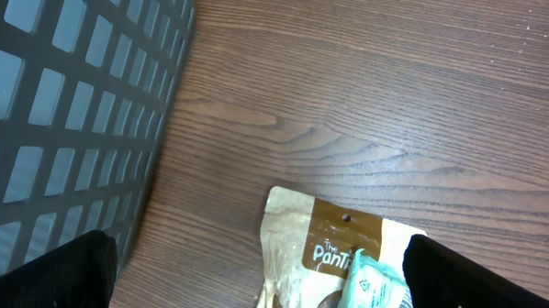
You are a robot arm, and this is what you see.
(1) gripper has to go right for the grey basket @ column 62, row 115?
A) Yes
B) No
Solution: B)
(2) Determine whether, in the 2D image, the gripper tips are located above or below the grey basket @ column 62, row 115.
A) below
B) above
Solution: A)
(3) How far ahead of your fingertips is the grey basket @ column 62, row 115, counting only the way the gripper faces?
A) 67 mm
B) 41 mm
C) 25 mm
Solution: A)
